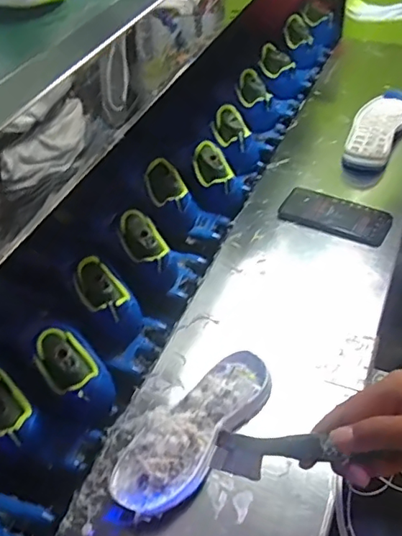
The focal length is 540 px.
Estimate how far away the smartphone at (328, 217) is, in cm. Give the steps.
Opposite edges: (283, 200), (388, 232)
True span across the line of sight ≈ 16.5 cm
Span in pixels = sqrt((388 - 283)^2 + (232 - 200)^2) = 110 px
Depth = focal length * true span / span in pixels = 540 * 16.5 / 110 = 81.0 cm
